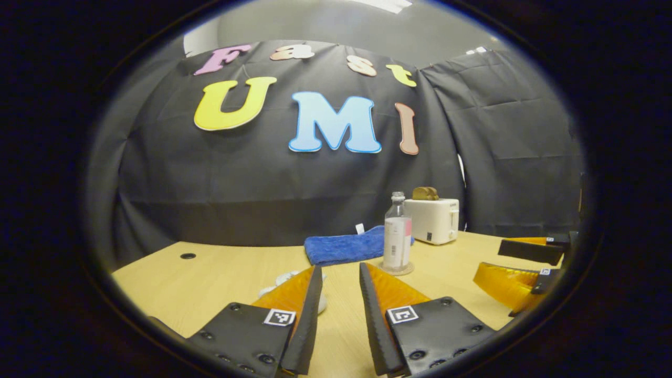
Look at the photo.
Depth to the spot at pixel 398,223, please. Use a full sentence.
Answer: The spot at pixel 398,223 sits 12.9 in from the camera.
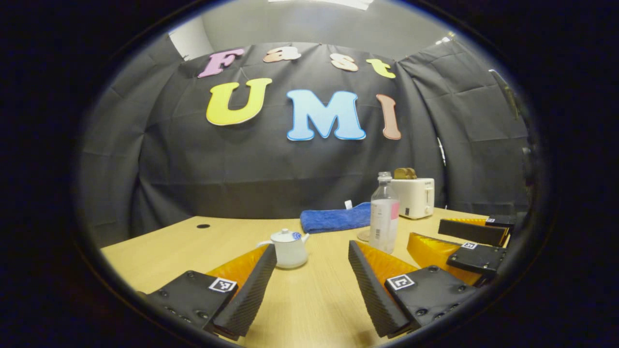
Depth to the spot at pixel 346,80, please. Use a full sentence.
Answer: The spot at pixel 346,80 sits 27.9 in from the camera.
